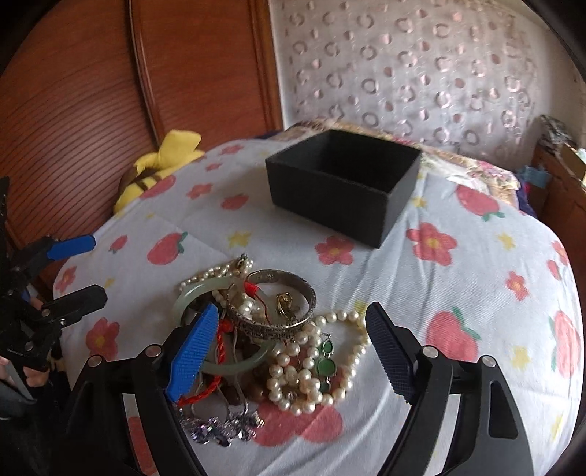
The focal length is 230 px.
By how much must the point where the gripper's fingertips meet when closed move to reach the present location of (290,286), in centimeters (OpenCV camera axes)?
(-0.3, -0.7, 3.9)

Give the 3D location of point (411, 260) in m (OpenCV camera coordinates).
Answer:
(0.103, 0.012, 0.175)

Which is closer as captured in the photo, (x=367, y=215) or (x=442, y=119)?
(x=367, y=215)

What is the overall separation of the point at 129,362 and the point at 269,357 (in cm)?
7.9

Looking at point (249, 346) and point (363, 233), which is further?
point (363, 233)

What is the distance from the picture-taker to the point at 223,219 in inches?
9.62

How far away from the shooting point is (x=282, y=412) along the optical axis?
0.351 feet

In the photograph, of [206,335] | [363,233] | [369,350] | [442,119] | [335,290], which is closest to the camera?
[206,335]

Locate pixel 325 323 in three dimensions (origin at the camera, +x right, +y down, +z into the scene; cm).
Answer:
(2.2, 5.2, 14.6)

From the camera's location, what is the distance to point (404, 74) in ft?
4.130

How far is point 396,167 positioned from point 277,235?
0.163 metres

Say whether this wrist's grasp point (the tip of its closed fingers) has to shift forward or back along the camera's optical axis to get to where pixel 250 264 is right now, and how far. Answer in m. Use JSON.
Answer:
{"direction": "forward", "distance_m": 0.058}

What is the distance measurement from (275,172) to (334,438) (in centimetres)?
21.9

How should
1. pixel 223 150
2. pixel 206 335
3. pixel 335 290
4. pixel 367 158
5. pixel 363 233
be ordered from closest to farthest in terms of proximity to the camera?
pixel 206 335, pixel 335 290, pixel 363 233, pixel 367 158, pixel 223 150

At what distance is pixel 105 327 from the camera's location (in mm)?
152

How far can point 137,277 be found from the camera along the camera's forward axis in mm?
195

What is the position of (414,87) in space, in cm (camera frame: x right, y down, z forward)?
(99.9, -129.7, 129.1)

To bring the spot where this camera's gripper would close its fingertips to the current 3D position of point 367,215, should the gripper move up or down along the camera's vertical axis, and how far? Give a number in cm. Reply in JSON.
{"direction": "up", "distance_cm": 6.1}

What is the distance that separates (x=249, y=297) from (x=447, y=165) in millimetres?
1165

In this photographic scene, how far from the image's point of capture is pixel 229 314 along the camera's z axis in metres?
0.133

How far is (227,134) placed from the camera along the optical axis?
1.001 meters

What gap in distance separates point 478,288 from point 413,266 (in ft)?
0.223

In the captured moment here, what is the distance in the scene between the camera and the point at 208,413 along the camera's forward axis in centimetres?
10.2

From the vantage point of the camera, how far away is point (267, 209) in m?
0.246

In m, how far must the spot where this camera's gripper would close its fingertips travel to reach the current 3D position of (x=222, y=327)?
0.047

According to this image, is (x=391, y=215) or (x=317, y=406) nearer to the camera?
(x=317, y=406)

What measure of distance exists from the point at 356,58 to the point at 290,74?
0.689 m
